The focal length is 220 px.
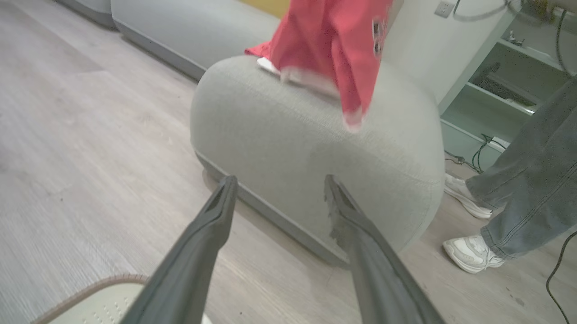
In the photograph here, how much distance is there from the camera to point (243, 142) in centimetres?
48.9

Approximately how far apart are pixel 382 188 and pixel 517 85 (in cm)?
182.7

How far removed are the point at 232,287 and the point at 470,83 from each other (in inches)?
77.84

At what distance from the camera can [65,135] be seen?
0.644 meters

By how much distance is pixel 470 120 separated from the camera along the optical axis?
5.244 feet

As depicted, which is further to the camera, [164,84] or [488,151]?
[488,151]

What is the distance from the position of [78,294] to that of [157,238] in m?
0.243

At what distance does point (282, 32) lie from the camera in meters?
0.431

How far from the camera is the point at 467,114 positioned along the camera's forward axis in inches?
62.92

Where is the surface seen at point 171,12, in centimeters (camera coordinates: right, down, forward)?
(-55.2, -69.0, 104.3)

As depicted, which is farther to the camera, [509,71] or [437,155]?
[509,71]

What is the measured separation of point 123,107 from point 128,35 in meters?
0.787

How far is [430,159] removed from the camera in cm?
40.6

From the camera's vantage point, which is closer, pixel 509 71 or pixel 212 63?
pixel 212 63

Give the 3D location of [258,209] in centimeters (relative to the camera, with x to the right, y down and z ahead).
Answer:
(-7.4, 14.5, 58.8)

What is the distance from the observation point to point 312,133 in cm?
41.4

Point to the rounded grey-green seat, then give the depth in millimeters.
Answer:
(292, 130), 428 millimeters

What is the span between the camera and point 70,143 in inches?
24.68
